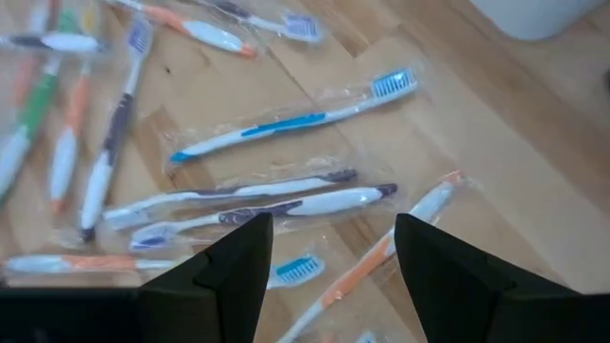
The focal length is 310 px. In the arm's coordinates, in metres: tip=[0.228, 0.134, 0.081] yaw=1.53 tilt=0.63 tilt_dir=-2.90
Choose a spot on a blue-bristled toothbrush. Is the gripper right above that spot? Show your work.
Blue-bristled toothbrush: at (140, 36)
Spot straight below the gripper: (351, 236)
Gap right in the image: about -0.165 m
Gap up in the image: about 0.160 m
Image right, in the arm's axes = (cos(yaw), sin(yaw)) = (cos(1.53), sin(1.53)) = (0.041, 0.999)
Image up, in the arm's axes = (-sin(yaw), cos(yaw)) = (-0.999, 0.041)
Move = gap right * image right + gap up * image up = -0.165 * (0.041, 0.999) + 0.160 * (-0.999, 0.041) = (-0.167, -0.158) m
Goal = tip + move = (0.228, 0.134) + (-0.167, -0.158) = (0.061, -0.024) m
Length of the move = sqrt((-0.167)^2 + (-0.158)^2) = 0.230 m
Lined up (within 0.02 m)? 0.230 >= 0.02, so no
